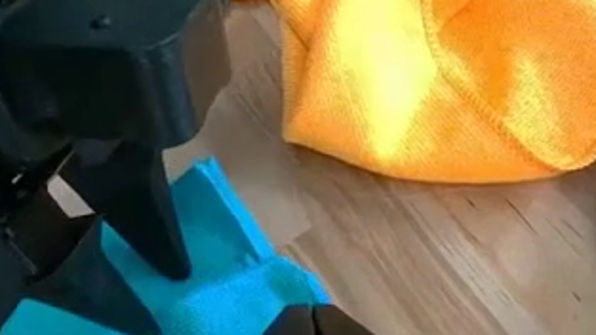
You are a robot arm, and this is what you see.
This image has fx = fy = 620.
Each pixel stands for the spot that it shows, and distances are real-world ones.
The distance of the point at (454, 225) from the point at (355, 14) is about 10 cm.
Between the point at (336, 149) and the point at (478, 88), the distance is 7 cm.
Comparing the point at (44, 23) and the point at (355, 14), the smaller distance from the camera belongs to the point at (44, 23).
